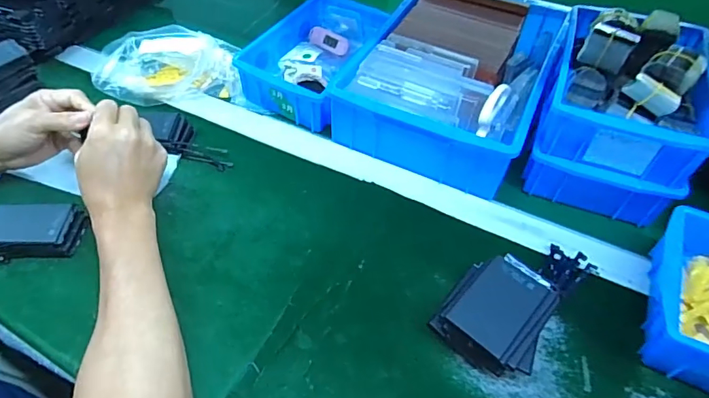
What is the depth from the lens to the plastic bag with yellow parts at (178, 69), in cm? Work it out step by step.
Edge pixels: (92, 73), (266, 112)
Actual size across the view ~ 23.0 cm
Size in pixels = sqrt((266 - 92)**2 + (112 - 73)**2) = 178 px
Focal length ~ 470 px
Distance from the camera = focal length * actual size / size in pixels = 470 * 23.0 / 178 = 60.7 cm
